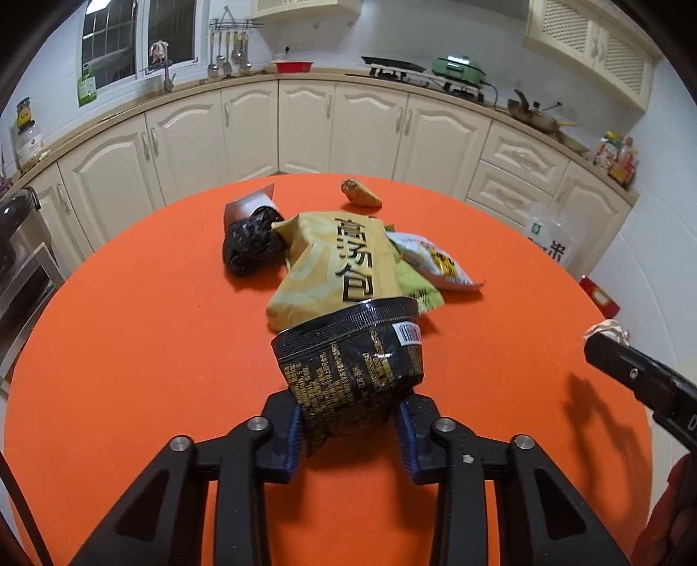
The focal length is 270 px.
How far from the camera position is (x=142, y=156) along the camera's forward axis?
31.91 inches

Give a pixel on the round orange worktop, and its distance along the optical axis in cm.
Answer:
(130,330), 15.7 cm

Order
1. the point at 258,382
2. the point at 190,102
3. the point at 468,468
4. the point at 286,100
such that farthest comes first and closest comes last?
the point at 286,100 → the point at 190,102 → the point at 258,382 → the point at 468,468

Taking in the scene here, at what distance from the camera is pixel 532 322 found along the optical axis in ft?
0.639

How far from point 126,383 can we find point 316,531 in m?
0.147

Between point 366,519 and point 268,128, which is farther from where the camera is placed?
point 268,128

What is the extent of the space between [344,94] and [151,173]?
1.042 m

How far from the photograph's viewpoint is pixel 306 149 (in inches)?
58.83

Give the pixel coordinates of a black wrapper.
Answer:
[353, 370]

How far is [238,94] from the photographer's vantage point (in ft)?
3.510

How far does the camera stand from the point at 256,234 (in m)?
0.186

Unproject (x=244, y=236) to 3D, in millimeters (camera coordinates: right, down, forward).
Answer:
(-77, -50, 187)

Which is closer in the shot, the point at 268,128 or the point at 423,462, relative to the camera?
the point at 423,462

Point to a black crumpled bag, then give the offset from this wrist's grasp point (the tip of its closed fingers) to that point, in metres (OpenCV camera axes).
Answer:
(250,244), offset (-0.072, -0.078, 0.055)

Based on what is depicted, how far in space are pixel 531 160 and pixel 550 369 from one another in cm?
124.8

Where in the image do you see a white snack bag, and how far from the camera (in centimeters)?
(436,260), 18.6 centimeters

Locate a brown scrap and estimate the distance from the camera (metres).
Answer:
[360,193], 0.256 metres

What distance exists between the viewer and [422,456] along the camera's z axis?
0.075 m

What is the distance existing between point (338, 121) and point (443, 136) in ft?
1.908

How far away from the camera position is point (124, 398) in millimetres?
125

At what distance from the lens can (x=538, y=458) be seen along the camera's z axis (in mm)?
61

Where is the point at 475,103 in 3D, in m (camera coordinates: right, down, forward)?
(0.566, -0.913, 0.910)

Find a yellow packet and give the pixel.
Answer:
(340, 270)
